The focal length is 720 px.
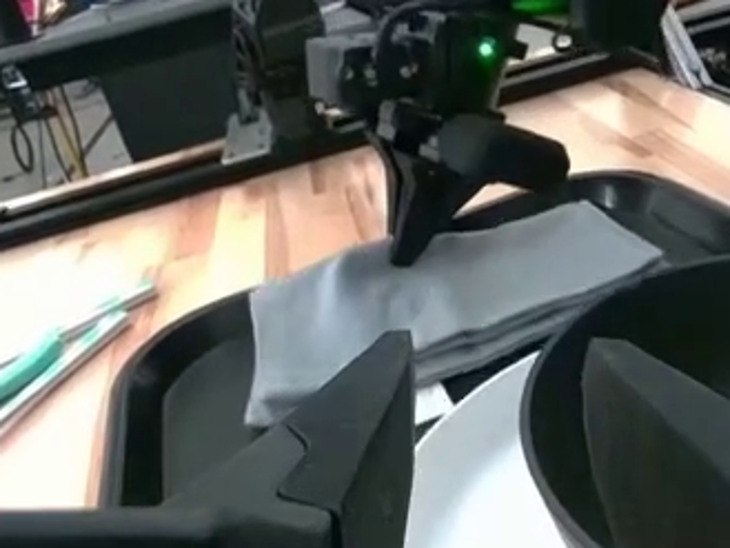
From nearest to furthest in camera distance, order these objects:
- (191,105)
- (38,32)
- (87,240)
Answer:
(87,240)
(38,32)
(191,105)

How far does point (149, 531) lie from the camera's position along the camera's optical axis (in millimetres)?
37

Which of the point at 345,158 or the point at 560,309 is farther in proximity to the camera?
the point at 345,158

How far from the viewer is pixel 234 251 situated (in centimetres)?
58.2

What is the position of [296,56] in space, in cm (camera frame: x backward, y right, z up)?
(-67.2, -6.3, 20.4)

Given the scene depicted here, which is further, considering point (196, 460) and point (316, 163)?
point (316, 163)

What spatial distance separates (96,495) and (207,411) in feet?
0.214

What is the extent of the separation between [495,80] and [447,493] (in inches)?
8.78

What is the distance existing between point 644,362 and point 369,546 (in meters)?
0.044

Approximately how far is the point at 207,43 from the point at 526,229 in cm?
74.8

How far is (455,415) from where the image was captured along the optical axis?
0.962ft

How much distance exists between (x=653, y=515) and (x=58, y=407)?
0.433 meters

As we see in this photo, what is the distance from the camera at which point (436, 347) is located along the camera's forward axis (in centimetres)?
36.6

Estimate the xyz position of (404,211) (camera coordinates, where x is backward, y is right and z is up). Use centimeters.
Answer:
(-42.1, 2.4, 3.7)

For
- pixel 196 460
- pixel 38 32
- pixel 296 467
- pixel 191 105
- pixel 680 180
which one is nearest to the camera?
pixel 296 467

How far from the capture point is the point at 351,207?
59.6 cm

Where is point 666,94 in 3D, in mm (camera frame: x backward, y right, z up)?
(-630, 278, 166)

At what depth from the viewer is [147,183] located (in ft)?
2.467

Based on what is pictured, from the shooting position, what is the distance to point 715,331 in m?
0.248

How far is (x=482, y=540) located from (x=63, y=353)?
346 mm

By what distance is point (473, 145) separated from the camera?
1.099ft

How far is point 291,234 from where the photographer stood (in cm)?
58.2

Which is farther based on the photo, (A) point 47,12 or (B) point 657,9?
(A) point 47,12
